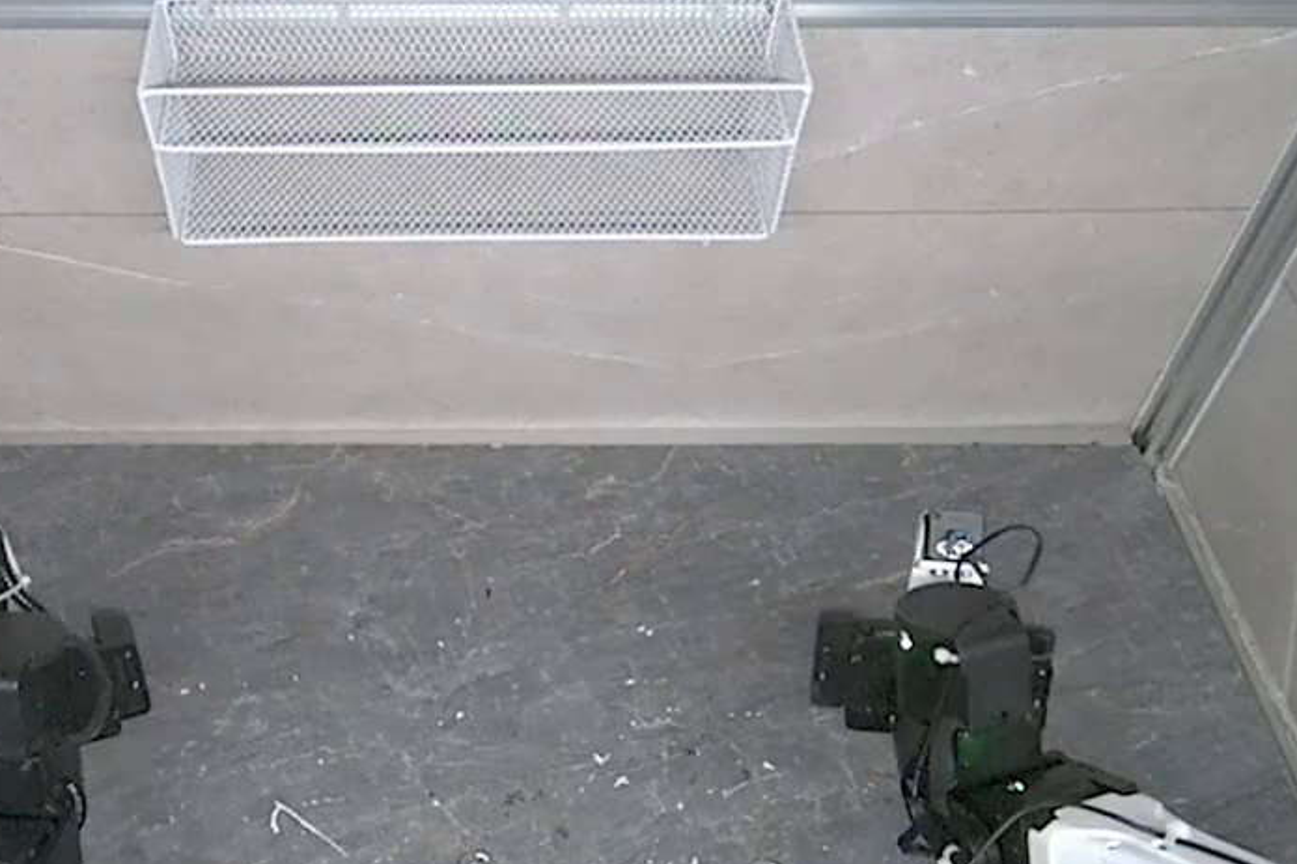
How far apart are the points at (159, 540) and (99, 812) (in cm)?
26.0
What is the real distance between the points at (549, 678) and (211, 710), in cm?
26.5
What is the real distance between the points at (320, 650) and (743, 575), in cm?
35.9
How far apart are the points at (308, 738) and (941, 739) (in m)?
0.492
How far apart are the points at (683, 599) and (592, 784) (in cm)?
19.5
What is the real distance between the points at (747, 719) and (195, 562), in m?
0.470
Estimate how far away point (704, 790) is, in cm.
100.7
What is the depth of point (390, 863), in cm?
96.9
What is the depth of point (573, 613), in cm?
111.2
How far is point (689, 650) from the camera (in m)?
1.085
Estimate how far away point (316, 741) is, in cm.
103.2
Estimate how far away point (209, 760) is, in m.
1.025
